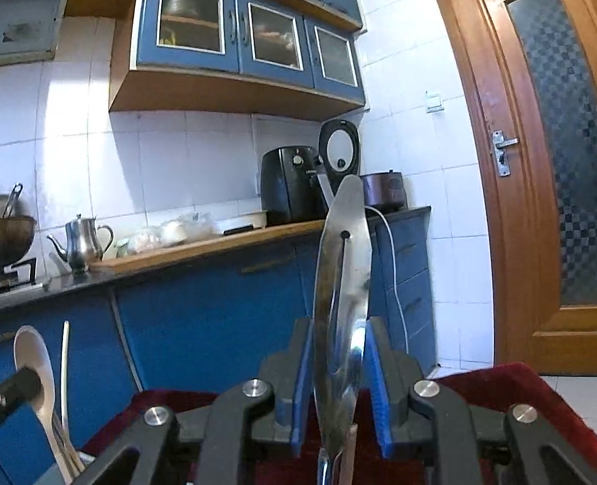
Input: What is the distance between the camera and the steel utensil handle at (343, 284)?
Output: Roughly 0.122 m from the viewpoint.
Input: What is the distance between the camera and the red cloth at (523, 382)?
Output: Roughly 0.295 m from the viewpoint.
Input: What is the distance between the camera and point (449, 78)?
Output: Roughly 1.161 m from the viewpoint.
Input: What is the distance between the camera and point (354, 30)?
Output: Roughly 1.396 m from the viewpoint.
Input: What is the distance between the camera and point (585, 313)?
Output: Roughly 0.887 m from the viewpoint.
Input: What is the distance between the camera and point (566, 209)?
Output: Roughly 0.914 m from the viewpoint.
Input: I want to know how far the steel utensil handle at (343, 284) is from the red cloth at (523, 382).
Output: Estimated: 0.337 m.
